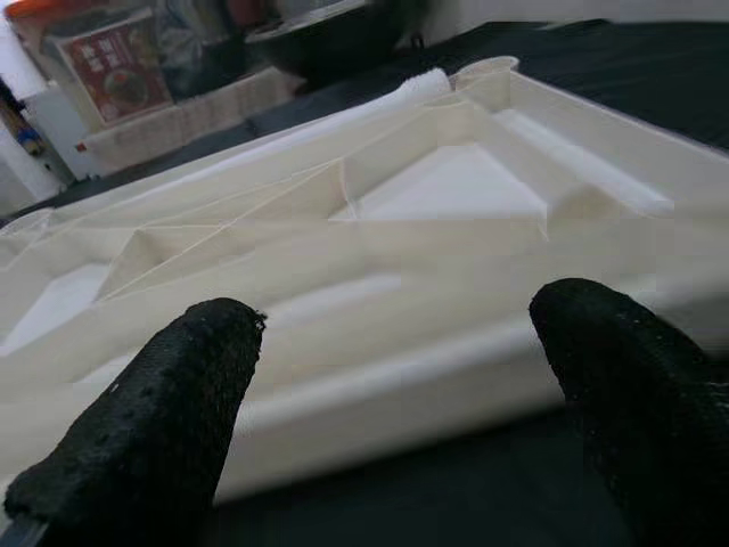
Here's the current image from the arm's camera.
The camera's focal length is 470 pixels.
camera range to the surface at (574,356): 8.5 centimeters
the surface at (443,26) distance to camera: 88.1 centimeters
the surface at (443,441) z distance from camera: 15.5 centimeters
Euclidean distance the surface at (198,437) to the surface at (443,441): 10.2 centimeters
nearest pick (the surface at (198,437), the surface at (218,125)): the surface at (198,437)
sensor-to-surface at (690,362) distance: 6.4 centimeters
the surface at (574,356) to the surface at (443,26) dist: 93.8 centimeters
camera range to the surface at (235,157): 38.1 centimeters
